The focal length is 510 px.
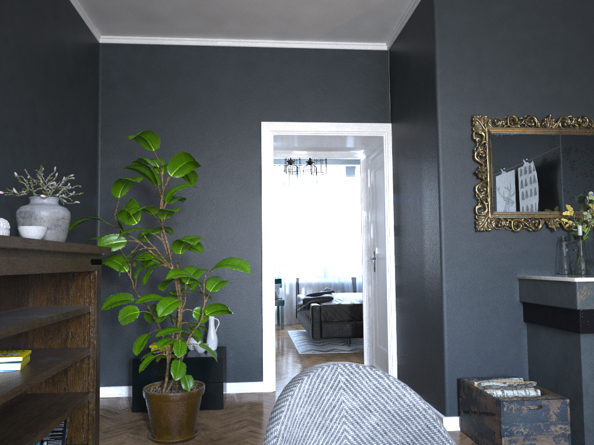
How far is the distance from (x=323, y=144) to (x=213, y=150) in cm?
121

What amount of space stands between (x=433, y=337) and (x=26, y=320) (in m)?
2.49

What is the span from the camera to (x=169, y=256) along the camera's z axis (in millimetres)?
3242

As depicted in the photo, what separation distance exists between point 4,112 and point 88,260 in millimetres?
884

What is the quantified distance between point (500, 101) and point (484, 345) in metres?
1.62

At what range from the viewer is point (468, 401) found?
3108mm

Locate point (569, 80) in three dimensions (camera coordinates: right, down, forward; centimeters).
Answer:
(185, -102, 349)

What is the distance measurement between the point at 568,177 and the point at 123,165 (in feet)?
11.1

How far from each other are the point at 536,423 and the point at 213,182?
2.95 meters

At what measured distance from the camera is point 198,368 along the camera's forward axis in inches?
147

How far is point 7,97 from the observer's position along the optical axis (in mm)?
2711

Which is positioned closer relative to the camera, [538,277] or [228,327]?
[538,277]

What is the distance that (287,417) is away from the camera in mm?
1159

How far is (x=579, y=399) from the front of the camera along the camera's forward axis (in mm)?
2819

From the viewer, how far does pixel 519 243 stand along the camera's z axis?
3.38 meters

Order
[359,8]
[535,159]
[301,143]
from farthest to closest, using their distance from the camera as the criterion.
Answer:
[301,143] > [359,8] > [535,159]

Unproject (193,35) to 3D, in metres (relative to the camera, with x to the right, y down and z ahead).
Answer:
(-0.87, -1.65, 4.34)

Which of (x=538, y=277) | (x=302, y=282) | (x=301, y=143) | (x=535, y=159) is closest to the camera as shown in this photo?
(x=538, y=277)

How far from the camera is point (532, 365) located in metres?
3.29

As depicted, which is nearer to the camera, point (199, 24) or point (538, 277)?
point (538, 277)

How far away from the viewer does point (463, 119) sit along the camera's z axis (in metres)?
3.40

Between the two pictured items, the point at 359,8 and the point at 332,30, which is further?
the point at 332,30

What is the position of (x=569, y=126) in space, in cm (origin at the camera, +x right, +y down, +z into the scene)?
(184, -71, 347)
